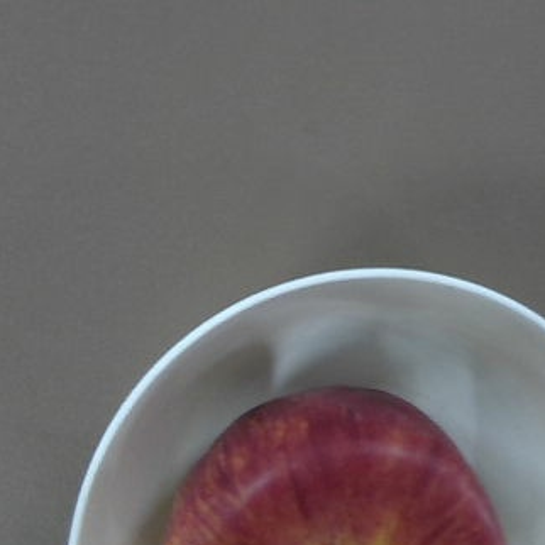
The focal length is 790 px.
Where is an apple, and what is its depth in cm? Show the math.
Location: (332, 493)
Edges: (178, 491), (484, 491)
Size in the image = 484 − 178 = 306 px
Real size ≈ 6.3 cm
Distance from the camera = focal length × real size ÷ size in the image = 790 × 6.3 ÷ 306 = 16.3 cm
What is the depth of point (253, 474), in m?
0.15
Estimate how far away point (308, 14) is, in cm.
20.4
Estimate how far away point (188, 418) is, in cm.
17.9
